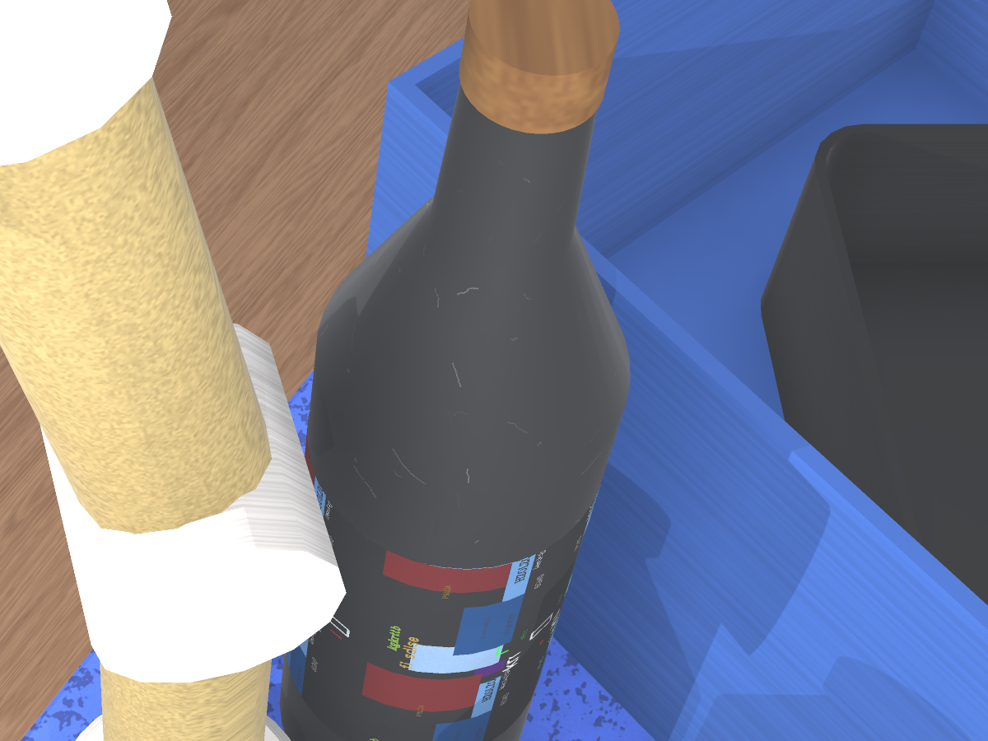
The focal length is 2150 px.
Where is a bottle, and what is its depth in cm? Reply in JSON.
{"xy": [467, 406], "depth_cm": 48.3}
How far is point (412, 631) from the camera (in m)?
0.552
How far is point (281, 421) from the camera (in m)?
0.471
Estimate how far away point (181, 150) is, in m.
1.624
